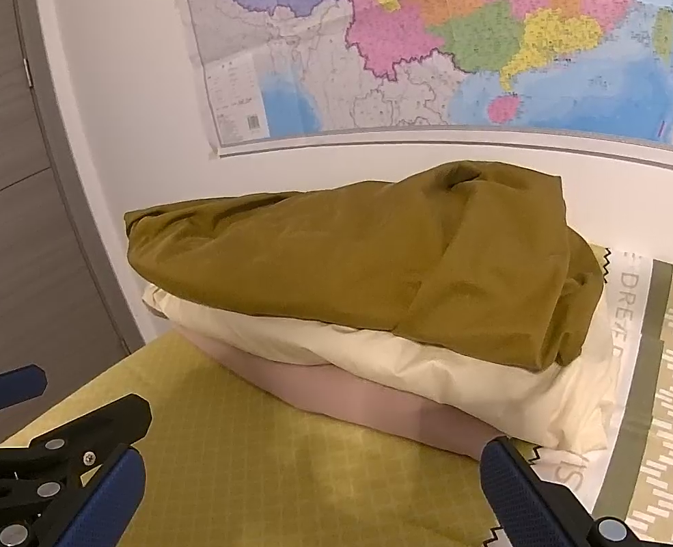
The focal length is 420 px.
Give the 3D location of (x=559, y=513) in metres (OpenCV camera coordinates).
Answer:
(0.048, 0.048, 0.069)

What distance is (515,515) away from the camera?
0.082m

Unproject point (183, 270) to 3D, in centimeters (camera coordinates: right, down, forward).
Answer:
(-12.7, -0.5, 33.7)

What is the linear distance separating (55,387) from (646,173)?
1.566 metres

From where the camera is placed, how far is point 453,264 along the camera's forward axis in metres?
0.248

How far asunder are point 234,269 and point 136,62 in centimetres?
70.7

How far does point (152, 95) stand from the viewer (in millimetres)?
739

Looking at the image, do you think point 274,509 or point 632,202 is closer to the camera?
point 274,509

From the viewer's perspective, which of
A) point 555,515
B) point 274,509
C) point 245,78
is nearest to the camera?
point 555,515

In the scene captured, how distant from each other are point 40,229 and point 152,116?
651 mm

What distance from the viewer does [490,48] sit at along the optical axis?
35.9 centimetres

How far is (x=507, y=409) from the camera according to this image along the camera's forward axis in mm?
217

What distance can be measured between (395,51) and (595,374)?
0.383 m

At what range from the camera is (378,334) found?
25.4 centimetres

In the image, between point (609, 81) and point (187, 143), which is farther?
point (187, 143)

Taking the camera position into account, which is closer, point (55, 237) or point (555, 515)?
point (555, 515)

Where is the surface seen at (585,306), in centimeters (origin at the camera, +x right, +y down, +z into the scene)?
(14.7, 1.5, 21.8)

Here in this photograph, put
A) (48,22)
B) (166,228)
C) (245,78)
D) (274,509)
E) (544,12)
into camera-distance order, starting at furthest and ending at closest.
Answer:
(48,22) → (245,78) → (166,228) → (544,12) → (274,509)

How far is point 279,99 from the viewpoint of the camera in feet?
1.835

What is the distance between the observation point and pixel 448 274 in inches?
9.63

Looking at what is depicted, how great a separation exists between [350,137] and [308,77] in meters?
0.102

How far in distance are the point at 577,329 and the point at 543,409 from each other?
0.049m

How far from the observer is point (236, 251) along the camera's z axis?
316 millimetres
